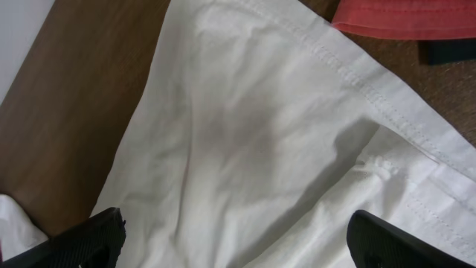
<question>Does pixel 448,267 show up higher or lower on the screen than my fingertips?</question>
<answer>Pixel 448,267 is lower in the shot.</answer>
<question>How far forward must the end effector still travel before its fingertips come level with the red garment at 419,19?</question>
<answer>2.9 inches or so.</answer>
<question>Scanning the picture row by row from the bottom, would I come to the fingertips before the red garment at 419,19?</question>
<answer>Yes.</answer>
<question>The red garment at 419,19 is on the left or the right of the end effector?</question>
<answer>Right, that's it.</answer>
